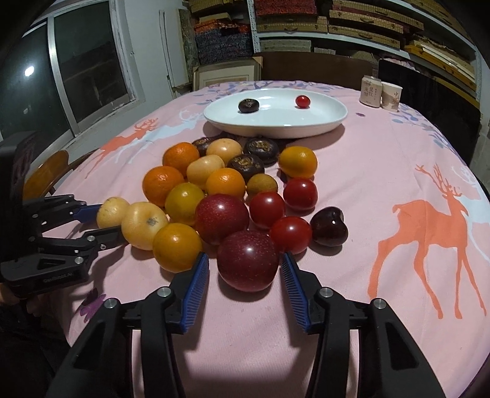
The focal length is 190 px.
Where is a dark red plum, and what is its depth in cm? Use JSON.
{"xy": [248, 260], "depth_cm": 10.2}
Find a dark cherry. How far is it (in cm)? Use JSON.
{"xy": [329, 226], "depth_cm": 12.5}
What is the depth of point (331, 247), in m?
0.135
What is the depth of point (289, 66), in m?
1.075
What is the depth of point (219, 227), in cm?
12.5
